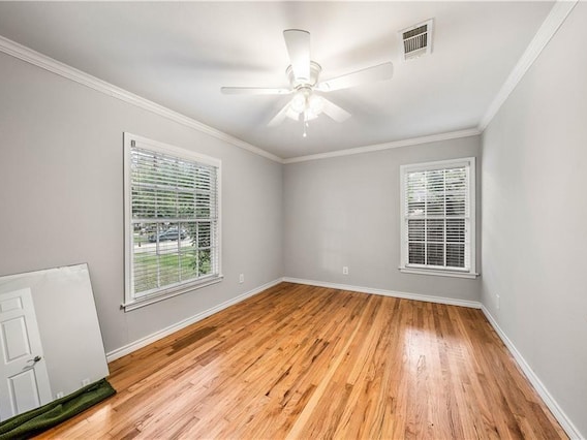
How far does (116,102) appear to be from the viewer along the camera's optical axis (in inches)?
89.1

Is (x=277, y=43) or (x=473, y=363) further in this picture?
(x=473, y=363)

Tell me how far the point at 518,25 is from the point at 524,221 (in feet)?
4.72

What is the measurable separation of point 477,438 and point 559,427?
1.87 ft

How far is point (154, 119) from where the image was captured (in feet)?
8.47

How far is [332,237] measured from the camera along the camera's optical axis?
4.56m

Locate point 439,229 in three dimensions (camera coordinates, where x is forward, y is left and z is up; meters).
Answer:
(3.76, -2.23, -0.15)

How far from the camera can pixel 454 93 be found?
8.19 feet

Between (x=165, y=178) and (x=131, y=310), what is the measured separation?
1.45 m

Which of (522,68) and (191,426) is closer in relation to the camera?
(191,426)

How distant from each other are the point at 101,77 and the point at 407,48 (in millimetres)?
2557

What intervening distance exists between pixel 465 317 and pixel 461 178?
1.94 m

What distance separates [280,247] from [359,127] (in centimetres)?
268

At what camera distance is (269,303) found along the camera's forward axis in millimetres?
3701

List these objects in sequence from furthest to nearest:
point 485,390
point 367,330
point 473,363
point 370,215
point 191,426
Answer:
1. point 370,215
2. point 367,330
3. point 473,363
4. point 485,390
5. point 191,426

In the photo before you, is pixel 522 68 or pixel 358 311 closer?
pixel 522 68

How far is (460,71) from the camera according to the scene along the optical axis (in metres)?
2.13

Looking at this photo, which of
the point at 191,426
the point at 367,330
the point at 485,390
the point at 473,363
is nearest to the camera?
the point at 191,426

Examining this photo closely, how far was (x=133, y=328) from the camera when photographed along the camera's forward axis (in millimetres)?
2371

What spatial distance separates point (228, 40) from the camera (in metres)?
1.68

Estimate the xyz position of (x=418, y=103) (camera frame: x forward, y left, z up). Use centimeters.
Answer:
(269, -136, 128)

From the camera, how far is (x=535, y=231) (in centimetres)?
188

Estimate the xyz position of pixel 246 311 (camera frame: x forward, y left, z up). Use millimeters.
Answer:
(3370, 674, -1296)
